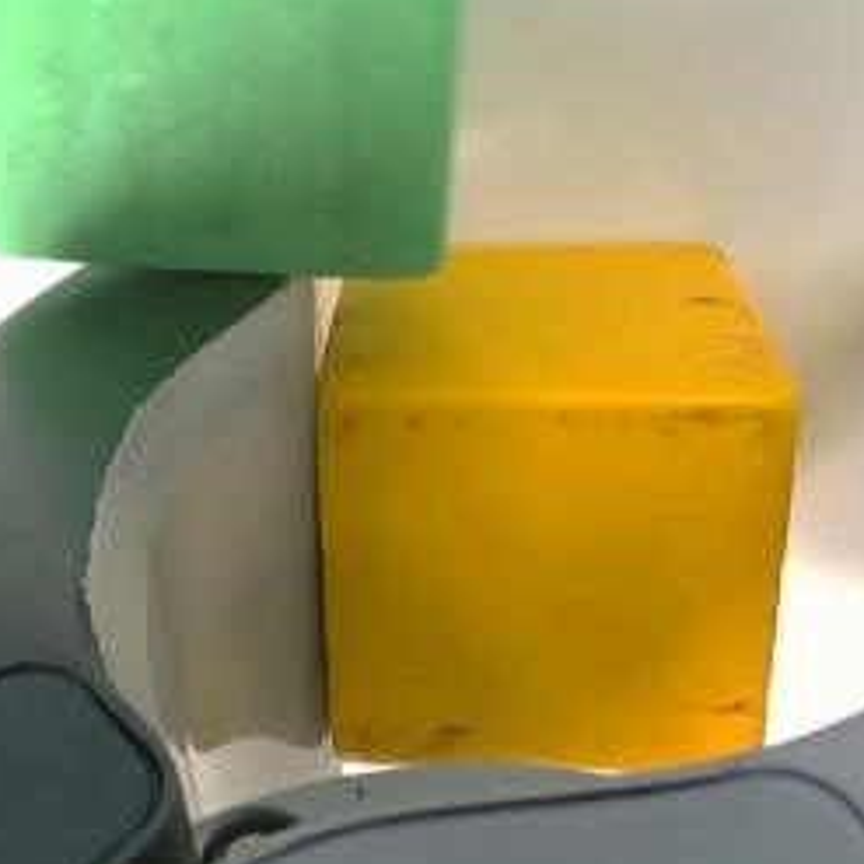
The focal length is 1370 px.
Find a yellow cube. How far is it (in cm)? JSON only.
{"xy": [561, 425], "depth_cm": 10.8}
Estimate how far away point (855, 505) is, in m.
0.157
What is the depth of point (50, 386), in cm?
9.5
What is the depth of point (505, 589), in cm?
11.3
